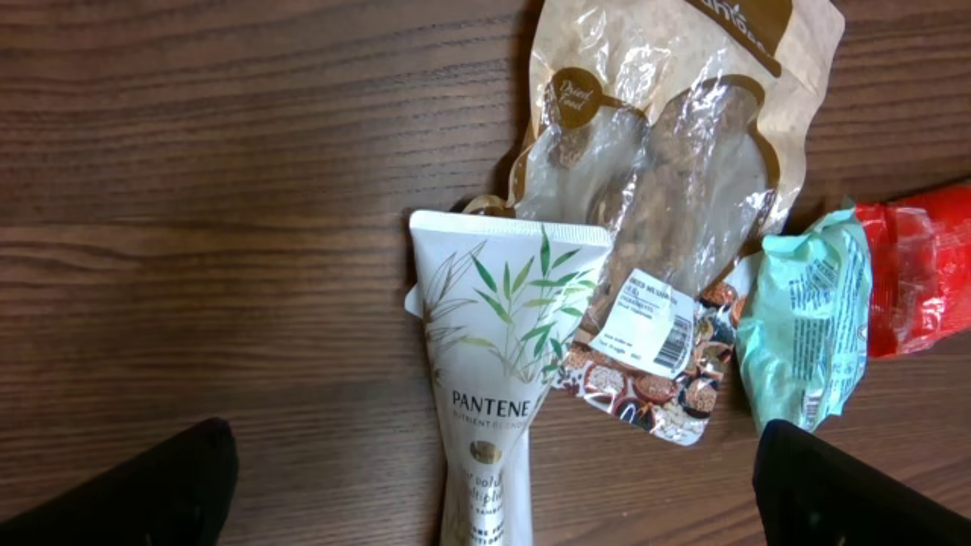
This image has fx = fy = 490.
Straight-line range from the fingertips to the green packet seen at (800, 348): 21.0 cm.
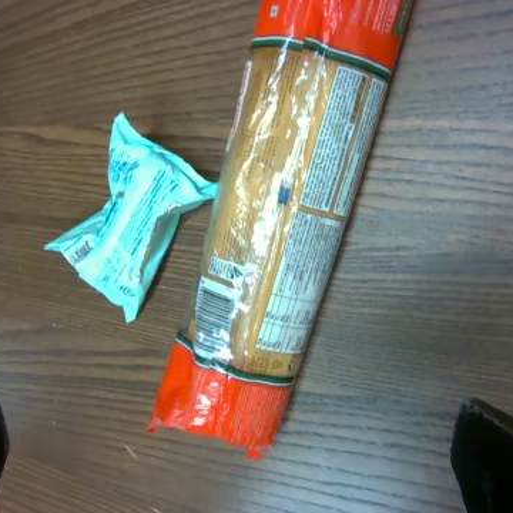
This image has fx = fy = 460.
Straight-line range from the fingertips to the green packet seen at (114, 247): 23.3 cm.
